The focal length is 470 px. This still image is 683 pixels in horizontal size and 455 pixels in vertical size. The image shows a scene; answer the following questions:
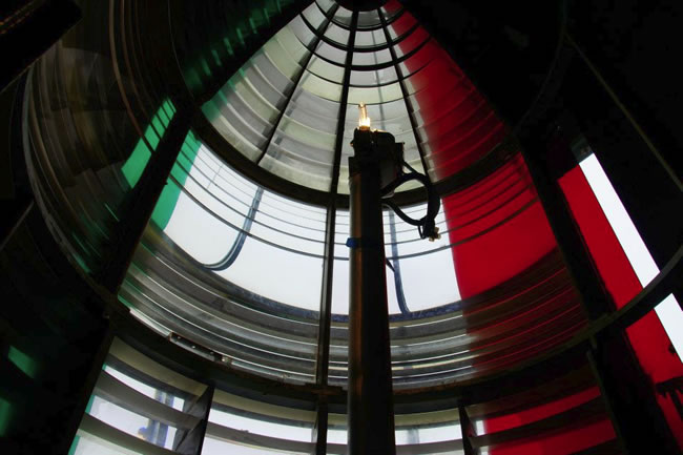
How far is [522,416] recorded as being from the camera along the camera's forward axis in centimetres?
352

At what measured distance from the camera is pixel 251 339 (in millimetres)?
3891

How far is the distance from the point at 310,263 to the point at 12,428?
2.99 meters

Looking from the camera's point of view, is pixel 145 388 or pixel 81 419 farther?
pixel 145 388

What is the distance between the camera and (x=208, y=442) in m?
3.10

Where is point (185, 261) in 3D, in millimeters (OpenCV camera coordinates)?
(-1274, 275, 3865)

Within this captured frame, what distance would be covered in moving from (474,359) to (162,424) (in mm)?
2455

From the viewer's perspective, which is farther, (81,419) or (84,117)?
(84,117)

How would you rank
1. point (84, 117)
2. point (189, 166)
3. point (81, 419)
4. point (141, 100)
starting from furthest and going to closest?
1. point (189, 166)
2. point (141, 100)
3. point (84, 117)
4. point (81, 419)

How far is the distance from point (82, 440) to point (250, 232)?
8.25 feet

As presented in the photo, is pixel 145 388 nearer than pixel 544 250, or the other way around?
pixel 145 388

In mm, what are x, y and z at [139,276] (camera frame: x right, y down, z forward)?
(-1442, 352, 3375)

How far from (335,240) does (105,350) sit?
9.34 feet

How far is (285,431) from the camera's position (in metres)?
3.54

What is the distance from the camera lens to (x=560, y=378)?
352 centimetres

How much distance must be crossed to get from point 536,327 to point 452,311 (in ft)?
2.48

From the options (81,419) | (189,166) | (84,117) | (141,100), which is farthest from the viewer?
(189,166)

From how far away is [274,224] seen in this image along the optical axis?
5.05 m

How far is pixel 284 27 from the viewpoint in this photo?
20.3ft

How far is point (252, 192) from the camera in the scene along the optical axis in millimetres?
5203

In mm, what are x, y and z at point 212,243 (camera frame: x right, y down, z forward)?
(-1166, 143, 4289)

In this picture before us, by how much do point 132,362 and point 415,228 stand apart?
10.7 feet

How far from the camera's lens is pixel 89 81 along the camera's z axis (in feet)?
10.4
